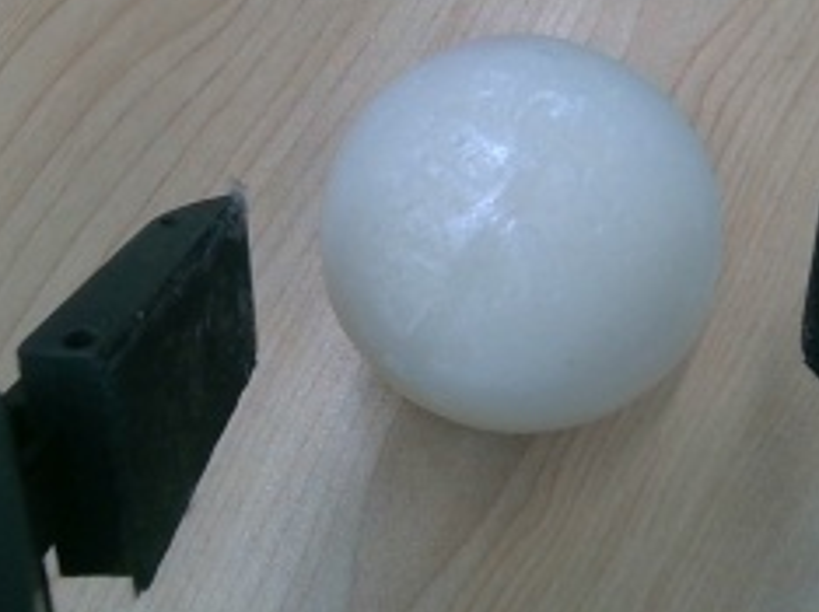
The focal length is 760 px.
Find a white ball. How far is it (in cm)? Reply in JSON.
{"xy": [519, 232], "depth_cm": 11.4}
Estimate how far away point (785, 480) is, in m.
0.136
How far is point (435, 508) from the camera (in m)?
0.141
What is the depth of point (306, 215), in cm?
15.8
